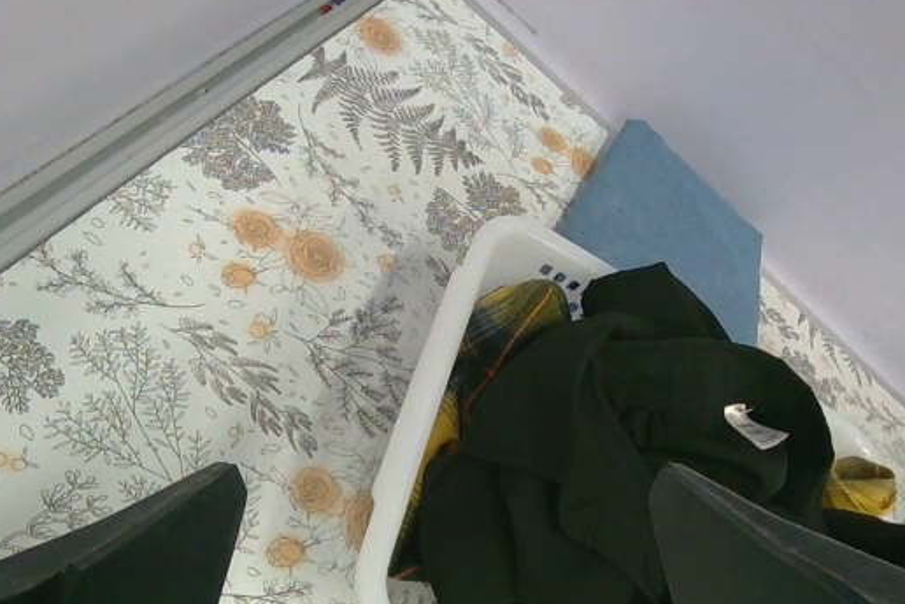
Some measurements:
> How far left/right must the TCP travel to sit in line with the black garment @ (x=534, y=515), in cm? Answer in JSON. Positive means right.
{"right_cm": 4}
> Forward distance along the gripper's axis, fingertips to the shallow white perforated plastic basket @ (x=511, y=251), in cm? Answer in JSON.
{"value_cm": 24}
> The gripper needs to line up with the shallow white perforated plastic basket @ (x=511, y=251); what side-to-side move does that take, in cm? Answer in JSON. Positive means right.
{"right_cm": 3}
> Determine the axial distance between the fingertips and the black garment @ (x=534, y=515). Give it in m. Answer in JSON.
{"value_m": 0.07}
